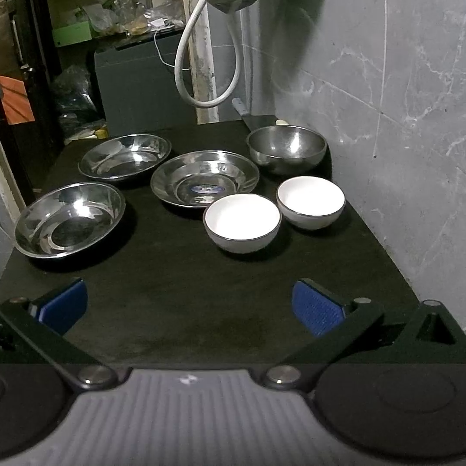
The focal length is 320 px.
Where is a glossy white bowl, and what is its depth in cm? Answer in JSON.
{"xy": [242, 224], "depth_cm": 37.8}
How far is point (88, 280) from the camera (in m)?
0.355
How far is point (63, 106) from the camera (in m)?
1.724
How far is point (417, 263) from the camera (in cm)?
28.1
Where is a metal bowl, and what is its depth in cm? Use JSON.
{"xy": [196, 178], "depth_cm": 51.1}
